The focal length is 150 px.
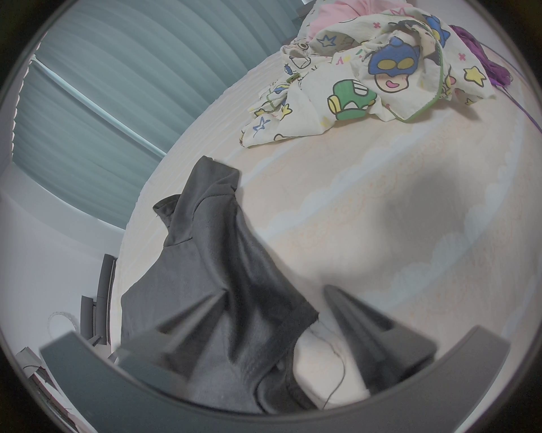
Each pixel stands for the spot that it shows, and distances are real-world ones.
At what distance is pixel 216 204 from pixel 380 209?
0.421ft

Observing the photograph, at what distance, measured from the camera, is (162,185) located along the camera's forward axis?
452mm

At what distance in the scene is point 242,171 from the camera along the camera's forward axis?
0.567ft

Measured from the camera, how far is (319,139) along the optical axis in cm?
12.7

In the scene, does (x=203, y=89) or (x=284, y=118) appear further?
(x=203, y=89)

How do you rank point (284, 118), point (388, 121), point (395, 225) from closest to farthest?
point (395, 225) < point (388, 121) < point (284, 118)

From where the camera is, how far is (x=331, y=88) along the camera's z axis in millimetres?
97

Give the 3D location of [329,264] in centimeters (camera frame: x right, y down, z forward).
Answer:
(3.5, 2.8, 8.3)

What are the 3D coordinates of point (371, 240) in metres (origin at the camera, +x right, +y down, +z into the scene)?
(0.059, 0.014, 0.074)

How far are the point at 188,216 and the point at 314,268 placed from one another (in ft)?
0.521

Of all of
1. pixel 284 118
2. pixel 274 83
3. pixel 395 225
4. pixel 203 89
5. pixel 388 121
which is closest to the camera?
pixel 395 225

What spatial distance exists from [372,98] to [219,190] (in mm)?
164

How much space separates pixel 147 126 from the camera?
0.921 m

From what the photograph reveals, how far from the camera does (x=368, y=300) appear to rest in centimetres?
6.3

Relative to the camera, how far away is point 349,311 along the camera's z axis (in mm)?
60

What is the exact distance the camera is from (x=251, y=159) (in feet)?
0.567

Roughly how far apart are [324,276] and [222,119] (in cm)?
44.7

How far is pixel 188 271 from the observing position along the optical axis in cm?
13.4

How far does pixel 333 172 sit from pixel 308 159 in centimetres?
2.9

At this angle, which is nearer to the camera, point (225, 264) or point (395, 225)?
point (395, 225)

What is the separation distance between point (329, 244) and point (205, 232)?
98 mm

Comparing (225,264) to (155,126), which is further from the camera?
(155,126)

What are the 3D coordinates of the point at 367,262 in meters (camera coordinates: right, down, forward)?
(0.055, 0.026, 0.071)
